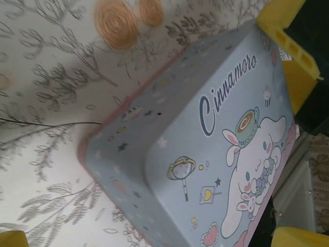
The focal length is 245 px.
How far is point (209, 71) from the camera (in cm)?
15.4
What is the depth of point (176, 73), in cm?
19.1
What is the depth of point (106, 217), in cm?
19.1
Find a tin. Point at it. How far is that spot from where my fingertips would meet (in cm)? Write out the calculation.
Where the fingertips would meet: pixel (149, 240), depth ~ 9.4 cm
Tin: pixel (193, 157), depth ~ 13.6 cm
Ahead = object depth - fingertip depth = 13.6 - 9.4 = 4.2 cm
Right of the fingertips ~ 2.5 cm
Down from the fingertips ~ -3.1 cm
Total distance = sqrt(ahead**2 + right**2 + down**2) = sqrt(4.2**2 + 2.5**2 + (-3.1)**2) = 5.8 cm
